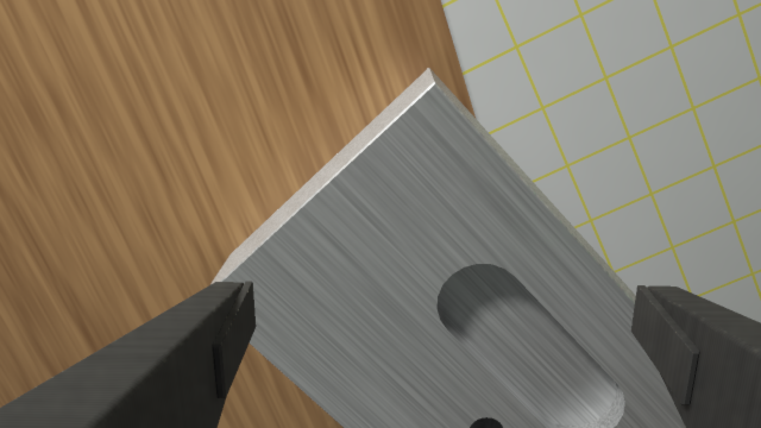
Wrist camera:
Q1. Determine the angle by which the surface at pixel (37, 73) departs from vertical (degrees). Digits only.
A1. 90

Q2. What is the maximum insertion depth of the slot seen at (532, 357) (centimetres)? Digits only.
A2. 0.9

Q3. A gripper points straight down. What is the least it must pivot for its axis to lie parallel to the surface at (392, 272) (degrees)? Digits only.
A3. 90

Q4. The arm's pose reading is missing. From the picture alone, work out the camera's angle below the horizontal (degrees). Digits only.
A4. 71

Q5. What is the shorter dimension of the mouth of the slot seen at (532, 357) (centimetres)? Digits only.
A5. 2.9

